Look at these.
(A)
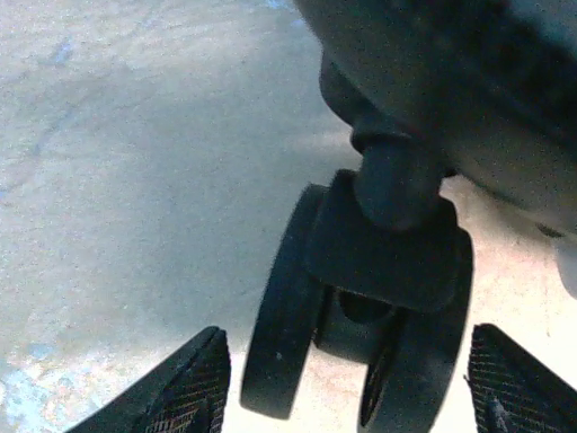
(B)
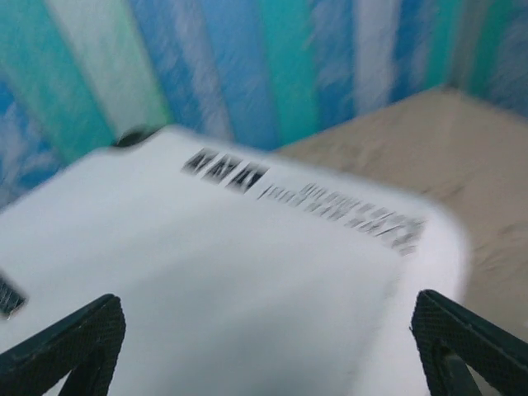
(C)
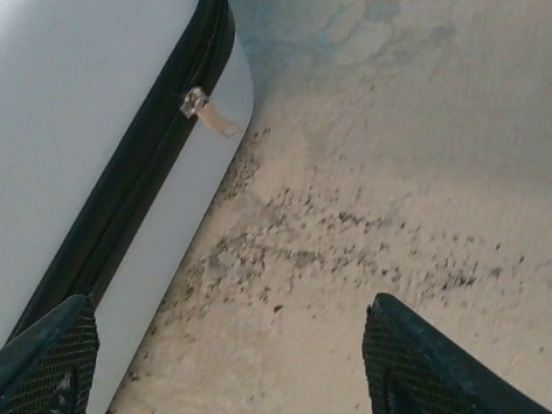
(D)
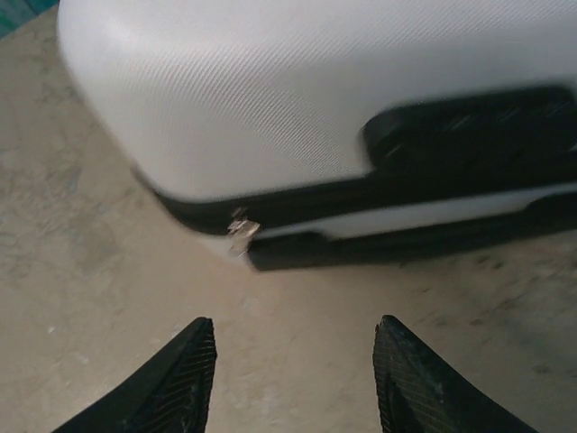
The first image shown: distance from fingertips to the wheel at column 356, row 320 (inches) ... 0.3
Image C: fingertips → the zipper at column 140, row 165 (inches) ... 4.7
